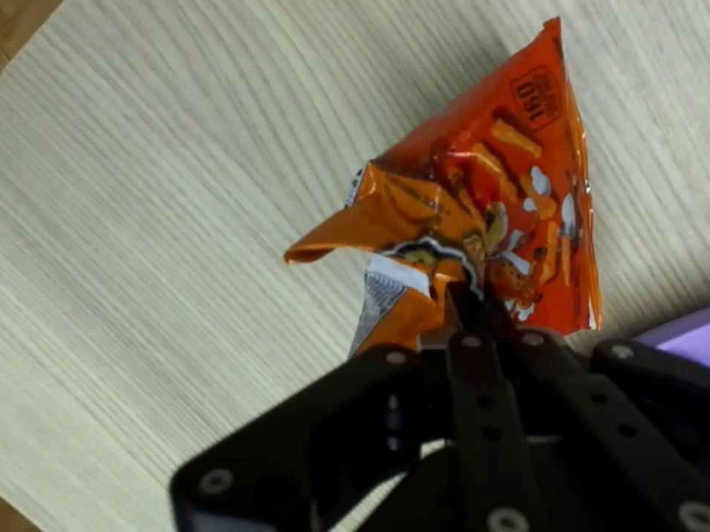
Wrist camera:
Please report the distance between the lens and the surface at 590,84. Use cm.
About 21.1 centimetres

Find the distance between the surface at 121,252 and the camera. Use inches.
About 10.5 inches

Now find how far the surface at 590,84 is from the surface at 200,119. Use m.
About 0.163 metres

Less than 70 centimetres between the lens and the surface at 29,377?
Yes

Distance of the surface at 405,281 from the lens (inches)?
About 6.0 inches

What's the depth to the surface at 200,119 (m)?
About 0.236 metres

